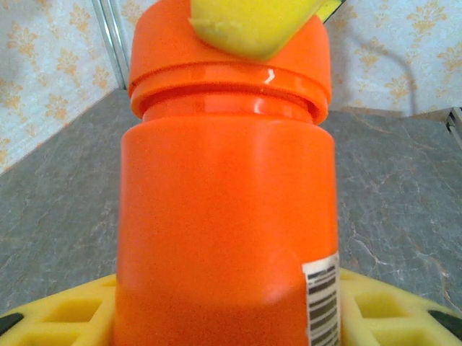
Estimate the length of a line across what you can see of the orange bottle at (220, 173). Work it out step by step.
Physical size: about 4.7 cm
Edges: (120, 173), (335, 173)
Size in pixels = 335 - 120 = 215 px
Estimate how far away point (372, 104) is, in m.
0.597
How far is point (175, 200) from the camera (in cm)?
5.0
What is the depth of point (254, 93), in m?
0.055
